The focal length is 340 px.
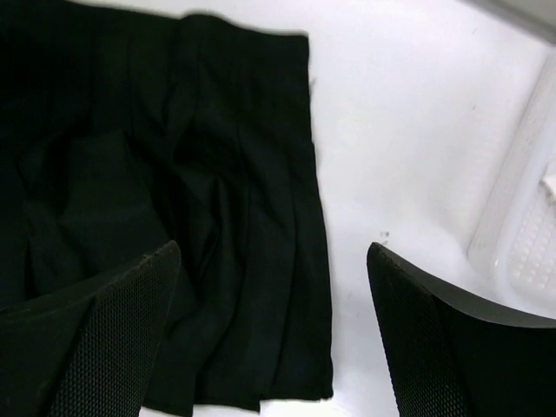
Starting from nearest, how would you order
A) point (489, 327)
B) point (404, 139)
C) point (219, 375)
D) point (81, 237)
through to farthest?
point (489, 327), point (81, 237), point (219, 375), point (404, 139)

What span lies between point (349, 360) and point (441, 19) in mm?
399

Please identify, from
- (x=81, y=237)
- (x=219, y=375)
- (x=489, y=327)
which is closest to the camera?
(x=489, y=327)

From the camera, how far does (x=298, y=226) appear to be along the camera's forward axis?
0.358 meters

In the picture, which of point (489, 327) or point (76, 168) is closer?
point (489, 327)

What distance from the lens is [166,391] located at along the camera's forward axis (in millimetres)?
336

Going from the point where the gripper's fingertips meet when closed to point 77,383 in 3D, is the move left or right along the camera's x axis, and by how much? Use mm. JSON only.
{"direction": "left", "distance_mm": 42}

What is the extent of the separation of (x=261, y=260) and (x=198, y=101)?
0.179 m

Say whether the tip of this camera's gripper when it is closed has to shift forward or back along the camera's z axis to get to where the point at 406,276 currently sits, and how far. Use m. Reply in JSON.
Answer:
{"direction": "back", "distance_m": 0.047}

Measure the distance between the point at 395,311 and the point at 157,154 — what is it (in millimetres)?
304

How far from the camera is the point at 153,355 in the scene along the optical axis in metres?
0.121

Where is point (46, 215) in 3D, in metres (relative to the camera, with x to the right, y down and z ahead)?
(-0.218, 0.009, 0.308)

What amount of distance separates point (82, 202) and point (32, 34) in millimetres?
194

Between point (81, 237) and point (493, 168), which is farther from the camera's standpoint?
point (493, 168)

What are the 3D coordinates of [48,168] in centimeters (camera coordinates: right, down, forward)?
(-22.5, -3.6, 31.9)

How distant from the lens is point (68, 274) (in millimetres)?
318

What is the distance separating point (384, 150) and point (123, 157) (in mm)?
268

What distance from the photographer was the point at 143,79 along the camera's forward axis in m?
0.354

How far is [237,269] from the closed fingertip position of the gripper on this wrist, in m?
0.211

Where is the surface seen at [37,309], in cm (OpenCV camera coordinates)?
(-5.5, 2.3, 7.5)

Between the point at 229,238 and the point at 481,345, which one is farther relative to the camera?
the point at 229,238

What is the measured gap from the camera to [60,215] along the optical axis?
0.303 m

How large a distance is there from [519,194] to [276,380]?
11.32 inches

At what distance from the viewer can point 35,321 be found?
0.065 metres

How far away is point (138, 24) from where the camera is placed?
0.359 m

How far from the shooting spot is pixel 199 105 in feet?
1.174

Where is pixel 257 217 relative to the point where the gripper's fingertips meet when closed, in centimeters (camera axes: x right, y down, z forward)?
(-2.4, -0.7, 20.8)
